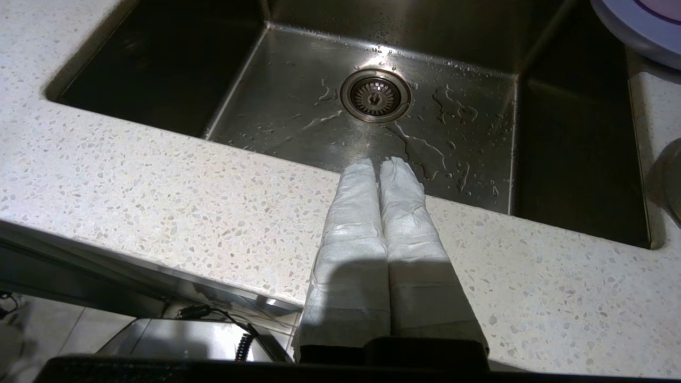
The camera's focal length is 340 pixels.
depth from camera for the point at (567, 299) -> 21.5 centimetres
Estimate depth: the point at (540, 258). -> 22.8 centimetres
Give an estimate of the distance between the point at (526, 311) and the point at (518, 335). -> 1.6 centimetres
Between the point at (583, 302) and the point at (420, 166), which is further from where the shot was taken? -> The point at (420, 166)
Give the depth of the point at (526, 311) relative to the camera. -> 21.1 centimetres
